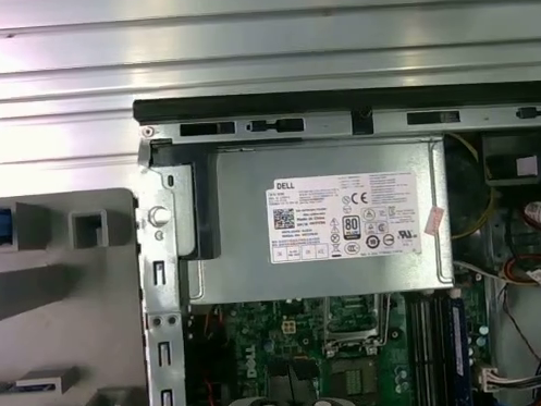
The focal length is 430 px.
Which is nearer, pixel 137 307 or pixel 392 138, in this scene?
pixel 392 138

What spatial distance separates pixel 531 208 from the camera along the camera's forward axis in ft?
1.037

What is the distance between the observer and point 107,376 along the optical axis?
0.356m

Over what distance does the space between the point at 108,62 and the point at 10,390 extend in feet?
0.937

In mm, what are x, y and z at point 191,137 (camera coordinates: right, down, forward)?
(-39, -32, 211)

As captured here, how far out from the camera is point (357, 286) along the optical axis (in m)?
0.220

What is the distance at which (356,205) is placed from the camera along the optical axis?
0.222 meters

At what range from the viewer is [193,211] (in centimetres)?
20.7

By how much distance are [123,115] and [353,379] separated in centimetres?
29.9

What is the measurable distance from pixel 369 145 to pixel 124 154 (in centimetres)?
23.6

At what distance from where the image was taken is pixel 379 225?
0.222m

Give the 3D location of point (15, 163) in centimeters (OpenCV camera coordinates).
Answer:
(-22.5, -3.5, 37.4)

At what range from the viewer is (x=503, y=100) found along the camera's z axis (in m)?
0.217

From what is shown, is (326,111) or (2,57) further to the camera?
(2,57)

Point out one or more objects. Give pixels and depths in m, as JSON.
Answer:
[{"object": "power-supply box", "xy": [318, 220], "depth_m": 0.221}]

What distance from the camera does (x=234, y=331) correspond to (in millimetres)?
353

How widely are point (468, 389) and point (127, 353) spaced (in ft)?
0.908

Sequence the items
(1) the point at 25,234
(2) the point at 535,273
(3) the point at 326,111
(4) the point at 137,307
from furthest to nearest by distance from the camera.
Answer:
(4) the point at 137,307 > (1) the point at 25,234 > (2) the point at 535,273 > (3) the point at 326,111
